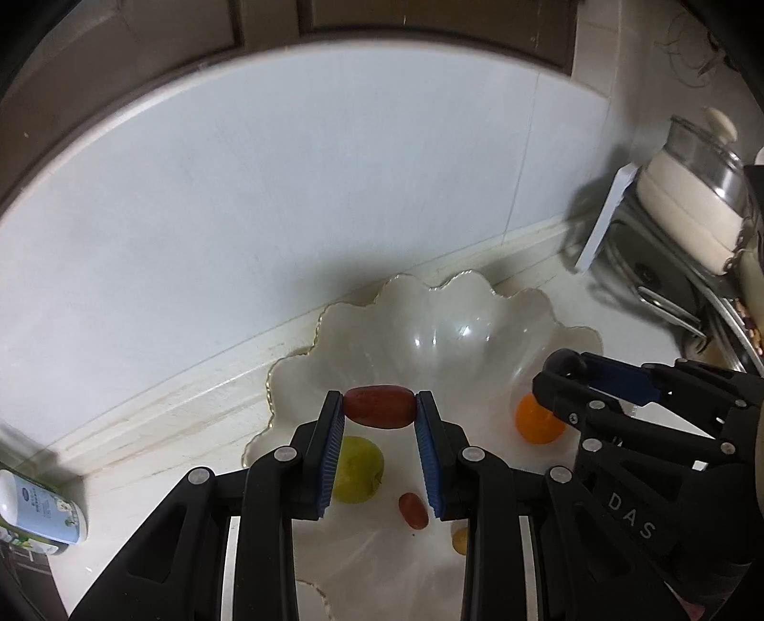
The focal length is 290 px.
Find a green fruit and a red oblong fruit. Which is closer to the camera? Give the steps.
Green fruit: at (362, 462), depth ≈ 17.2 cm
Red oblong fruit: at (370, 406), depth ≈ 11.4 cm
Compare the depths: 11.4 < 17.2
Closer to the camera: red oblong fruit
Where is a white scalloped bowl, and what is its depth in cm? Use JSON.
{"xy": [460, 341], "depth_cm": 25.1}
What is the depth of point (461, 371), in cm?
25.2
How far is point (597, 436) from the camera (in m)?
0.077
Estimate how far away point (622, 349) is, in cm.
26.7
